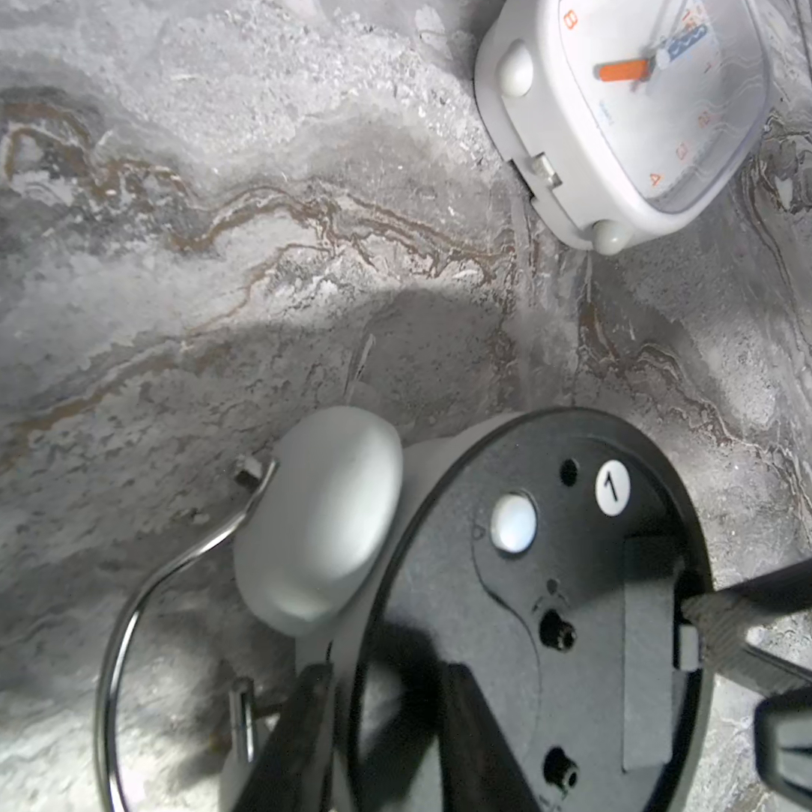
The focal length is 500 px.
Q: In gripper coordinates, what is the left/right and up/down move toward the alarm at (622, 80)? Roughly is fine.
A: 7 cm to the right; 10 cm up
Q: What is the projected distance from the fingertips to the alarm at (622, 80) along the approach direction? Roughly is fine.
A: 11 cm
